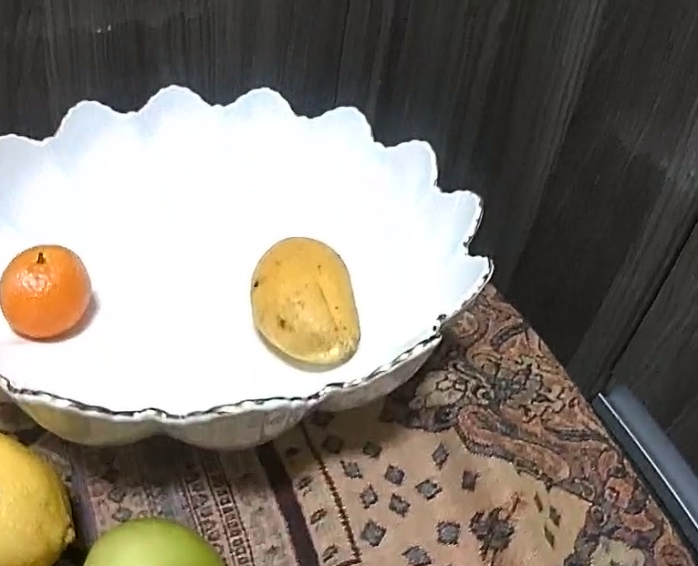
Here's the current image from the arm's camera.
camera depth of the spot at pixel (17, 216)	11.4 inches.
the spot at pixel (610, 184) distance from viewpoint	13.7 inches.
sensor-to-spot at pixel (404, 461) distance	9.2 inches.
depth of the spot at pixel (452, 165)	19.8 inches.
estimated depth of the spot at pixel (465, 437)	9.1 inches.
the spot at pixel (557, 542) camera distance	7.9 inches.
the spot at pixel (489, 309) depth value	12.8 inches.
